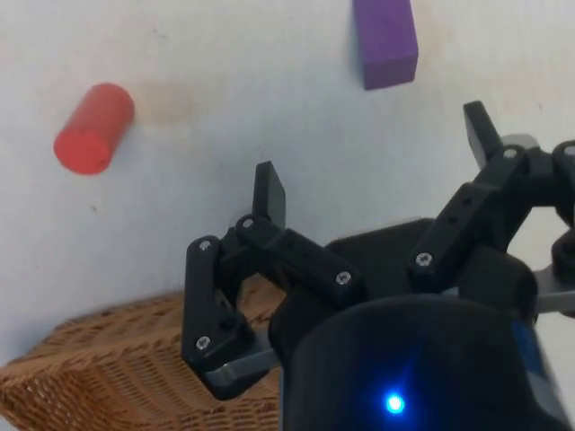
The spot at (247,309) appears at a camera distance of 36.1 centimeters.
The spot at (259,295) is at a depth of 37.6 centimeters.
The segment joining the spot at (374,161) and the spot at (259,295) has a length of 12.0 centimeters.
In this image, the depth of the spot at (3,304) is roughly 43.5 centimeters.
